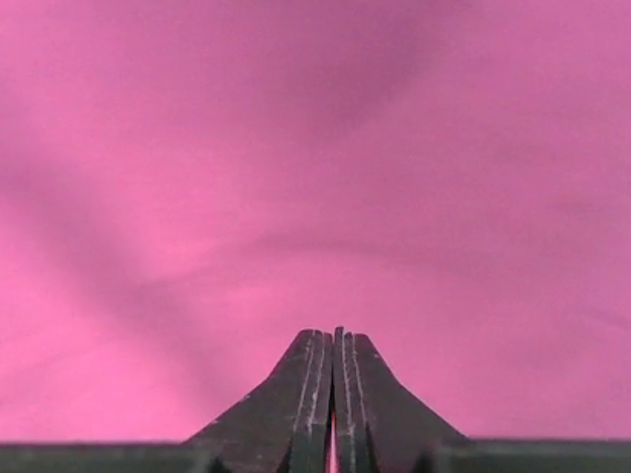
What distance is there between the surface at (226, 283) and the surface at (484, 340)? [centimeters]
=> 11.1
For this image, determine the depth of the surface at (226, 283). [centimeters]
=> 20.8
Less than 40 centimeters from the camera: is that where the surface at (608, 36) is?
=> yes
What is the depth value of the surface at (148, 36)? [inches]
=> 6.5
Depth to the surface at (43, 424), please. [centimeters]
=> 22.2
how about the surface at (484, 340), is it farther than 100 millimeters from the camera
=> yes
